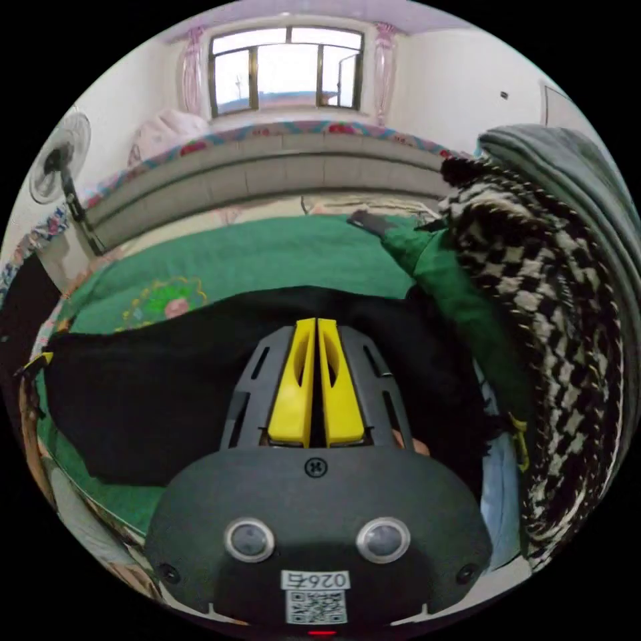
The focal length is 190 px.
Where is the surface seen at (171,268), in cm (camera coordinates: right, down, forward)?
(-40.6, -15.0, 39.5)

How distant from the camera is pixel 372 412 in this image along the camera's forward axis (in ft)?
0.207

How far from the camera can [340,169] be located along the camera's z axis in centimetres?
88.4

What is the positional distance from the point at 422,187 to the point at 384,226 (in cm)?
105.1

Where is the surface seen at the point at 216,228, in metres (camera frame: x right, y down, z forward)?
(-0.337, -0.301, 0.492)

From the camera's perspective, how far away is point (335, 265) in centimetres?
39.3

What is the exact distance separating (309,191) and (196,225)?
2.342 feet

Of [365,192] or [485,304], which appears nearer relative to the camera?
[485,304]

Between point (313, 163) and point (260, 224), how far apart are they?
71.5 cm

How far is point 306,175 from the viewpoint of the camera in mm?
890

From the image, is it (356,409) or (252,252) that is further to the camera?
(252,252)

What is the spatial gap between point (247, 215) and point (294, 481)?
728 millimetres

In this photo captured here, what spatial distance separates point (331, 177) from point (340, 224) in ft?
2.417

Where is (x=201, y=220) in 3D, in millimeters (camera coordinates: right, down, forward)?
(-481, -412, 585)

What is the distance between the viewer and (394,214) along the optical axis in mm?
582

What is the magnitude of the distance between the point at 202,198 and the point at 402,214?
1099mm

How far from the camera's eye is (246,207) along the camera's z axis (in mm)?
620

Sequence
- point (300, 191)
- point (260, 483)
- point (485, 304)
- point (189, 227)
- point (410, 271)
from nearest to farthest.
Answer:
point (260, 483)
point (485, 304)
point (410, 271)
point (189, 227)
point (300, 191)

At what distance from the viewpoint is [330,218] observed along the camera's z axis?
51.0 cm

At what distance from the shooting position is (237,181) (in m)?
0.820

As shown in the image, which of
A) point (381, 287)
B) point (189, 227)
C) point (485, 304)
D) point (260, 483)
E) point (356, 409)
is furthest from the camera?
point (189, 227)

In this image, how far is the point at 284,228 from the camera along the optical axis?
475mm

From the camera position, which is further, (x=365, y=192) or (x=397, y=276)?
(x=365, y=192)
